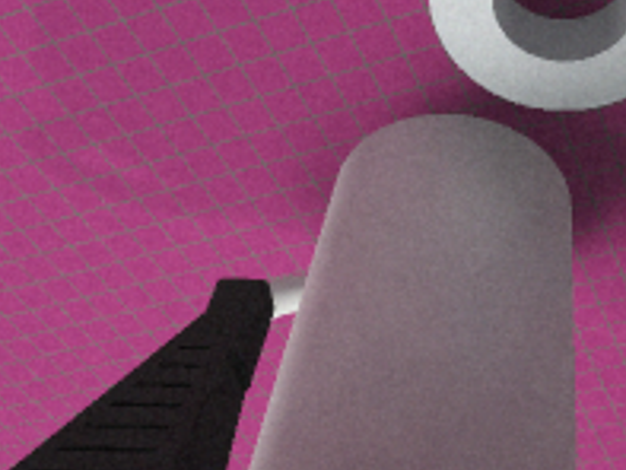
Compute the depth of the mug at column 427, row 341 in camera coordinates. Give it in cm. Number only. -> 17.7
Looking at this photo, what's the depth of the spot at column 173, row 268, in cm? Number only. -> 29.4
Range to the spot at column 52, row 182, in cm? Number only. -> 27.8
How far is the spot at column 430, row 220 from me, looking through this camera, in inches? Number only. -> 7.9
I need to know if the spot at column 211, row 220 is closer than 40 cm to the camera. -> Yes.
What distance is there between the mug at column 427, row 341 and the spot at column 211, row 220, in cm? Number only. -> 11.5
